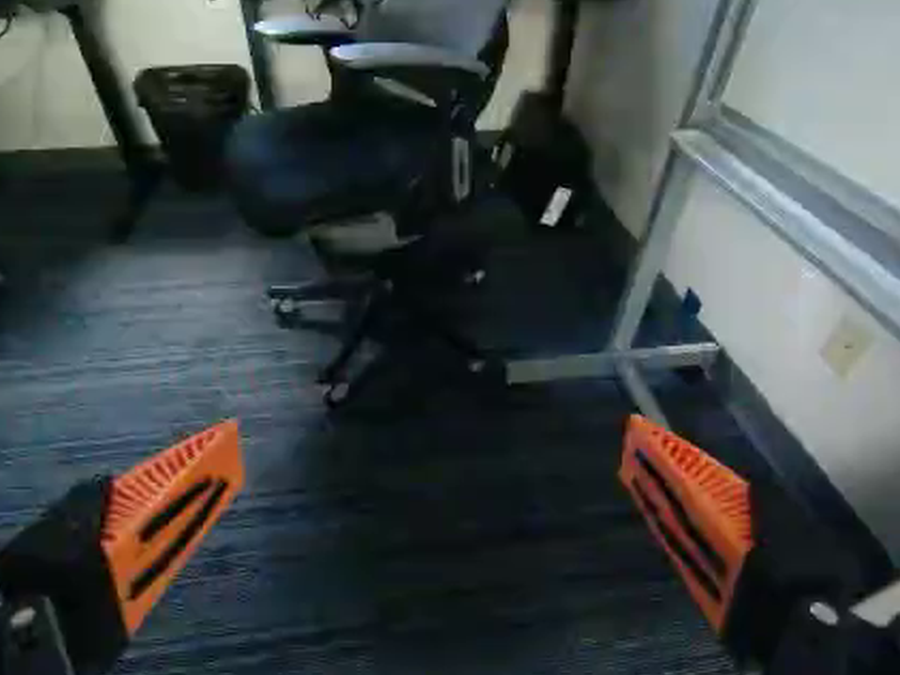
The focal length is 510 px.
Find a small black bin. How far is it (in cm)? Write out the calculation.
Location: (193, 120)
Edges: (191, 65), (191, 189)
Span in the image = 189 - 65 = 124 px
True span ≈ 43.9 cm
Depth = focal length × true span / span in the image = 510 × 43.9 / 124 = 180.6 cm
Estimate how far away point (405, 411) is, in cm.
118.7
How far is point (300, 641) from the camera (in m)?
0.836
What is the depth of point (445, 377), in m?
1.268
